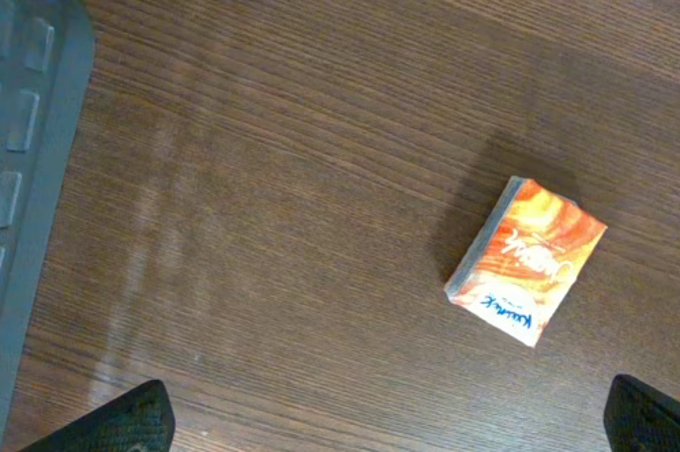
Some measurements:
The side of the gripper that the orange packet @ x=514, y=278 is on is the right.
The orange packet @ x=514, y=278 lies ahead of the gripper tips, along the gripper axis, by 12.2 cm.
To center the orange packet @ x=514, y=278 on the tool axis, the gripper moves 6.2 cm to the right and 4.0 cm down.
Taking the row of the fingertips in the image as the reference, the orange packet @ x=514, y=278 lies above it.
